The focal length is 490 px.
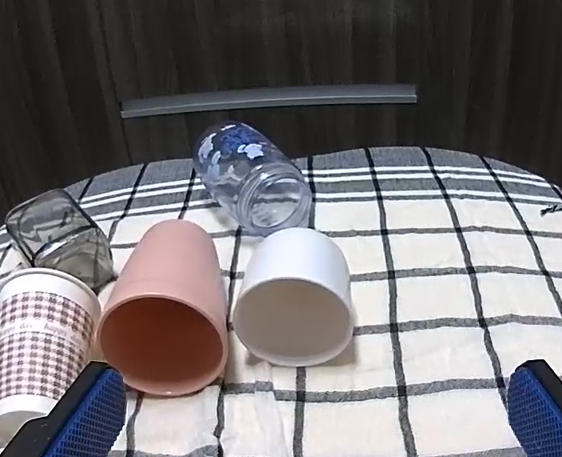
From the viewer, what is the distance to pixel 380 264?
359 millimetres

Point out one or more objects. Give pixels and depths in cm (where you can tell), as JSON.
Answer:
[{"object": "clear blue-patterned jar", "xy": [253, 179]}, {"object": "white cup", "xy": [297, 307], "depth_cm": 26.5}, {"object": "pink cup", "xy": [169, 311]}, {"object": "grey square glass", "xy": [61, 235]}, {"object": "houndstooth paper cup", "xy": [39, 335], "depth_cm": 24.4}]

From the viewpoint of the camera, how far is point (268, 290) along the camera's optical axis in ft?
0.854

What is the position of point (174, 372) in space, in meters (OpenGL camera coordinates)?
(-0.063, -0.085, -0.279)

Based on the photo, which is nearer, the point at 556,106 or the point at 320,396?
the point at 320,396

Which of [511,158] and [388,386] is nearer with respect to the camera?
[388,386]

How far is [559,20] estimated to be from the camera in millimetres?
737

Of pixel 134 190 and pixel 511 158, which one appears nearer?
pixel 134 190

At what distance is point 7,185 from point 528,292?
1.155 metres

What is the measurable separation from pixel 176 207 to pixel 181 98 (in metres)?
0.523

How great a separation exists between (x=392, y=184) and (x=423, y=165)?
0.165ft

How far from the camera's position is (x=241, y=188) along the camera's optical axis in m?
0.378

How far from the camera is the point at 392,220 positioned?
1.329 feet

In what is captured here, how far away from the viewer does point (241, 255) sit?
38.5cm

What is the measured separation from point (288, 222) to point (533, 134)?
0.703 m

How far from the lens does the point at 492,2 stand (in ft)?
2.444

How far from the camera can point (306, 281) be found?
25.5 cm

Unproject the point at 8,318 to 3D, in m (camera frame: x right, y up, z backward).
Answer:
(-0.158, -0.051, -0.250)
